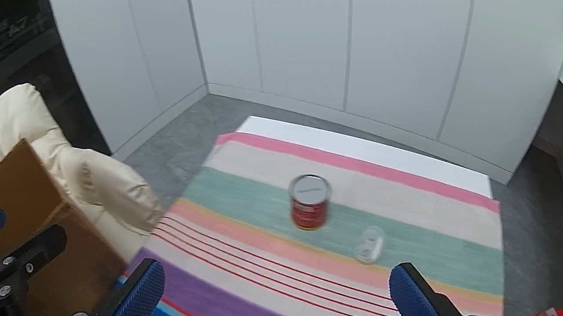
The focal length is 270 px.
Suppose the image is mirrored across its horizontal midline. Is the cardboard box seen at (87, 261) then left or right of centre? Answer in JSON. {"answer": "left"}
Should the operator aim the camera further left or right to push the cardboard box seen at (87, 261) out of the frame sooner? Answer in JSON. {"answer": "right"}
